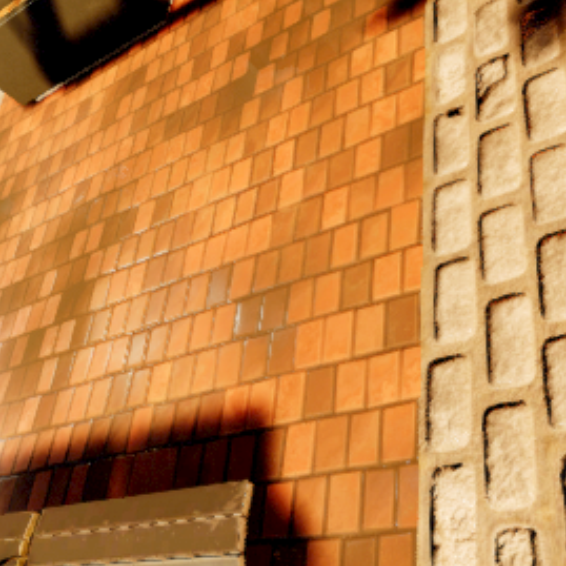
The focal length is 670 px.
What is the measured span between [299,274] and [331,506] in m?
0.95

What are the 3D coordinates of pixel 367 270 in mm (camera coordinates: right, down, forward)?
(316, -39, 2436)

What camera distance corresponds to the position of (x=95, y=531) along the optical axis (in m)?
1.76

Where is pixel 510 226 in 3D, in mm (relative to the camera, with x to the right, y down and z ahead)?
(732, -178, 2090)

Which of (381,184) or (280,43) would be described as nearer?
(381,184)

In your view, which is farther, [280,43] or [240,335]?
[280,43]

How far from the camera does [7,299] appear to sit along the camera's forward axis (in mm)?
4150

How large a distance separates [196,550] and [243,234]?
1696mm

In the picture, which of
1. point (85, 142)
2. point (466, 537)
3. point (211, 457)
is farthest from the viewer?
point (85, 142)

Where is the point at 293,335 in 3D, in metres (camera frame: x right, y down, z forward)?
(0.05, 0.20, 2.52)

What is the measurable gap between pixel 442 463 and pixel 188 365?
1.30 m

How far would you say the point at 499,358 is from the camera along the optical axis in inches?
74.2

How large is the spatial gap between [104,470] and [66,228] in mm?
1720

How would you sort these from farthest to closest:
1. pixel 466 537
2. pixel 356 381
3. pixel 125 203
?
pixel 125 203 → pixel 356 381 → pixel 466 537

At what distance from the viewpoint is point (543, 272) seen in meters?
1.93

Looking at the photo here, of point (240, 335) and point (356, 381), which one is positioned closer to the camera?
point (356, 381)

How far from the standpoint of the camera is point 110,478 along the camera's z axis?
9.17 ft

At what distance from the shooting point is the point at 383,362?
7.14 ft

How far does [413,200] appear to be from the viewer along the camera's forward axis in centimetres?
245

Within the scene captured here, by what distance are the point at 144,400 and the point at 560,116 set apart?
1.96 meters

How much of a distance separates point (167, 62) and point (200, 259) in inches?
67.9

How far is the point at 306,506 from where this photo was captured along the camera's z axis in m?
2.10

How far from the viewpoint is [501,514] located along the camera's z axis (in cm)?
166
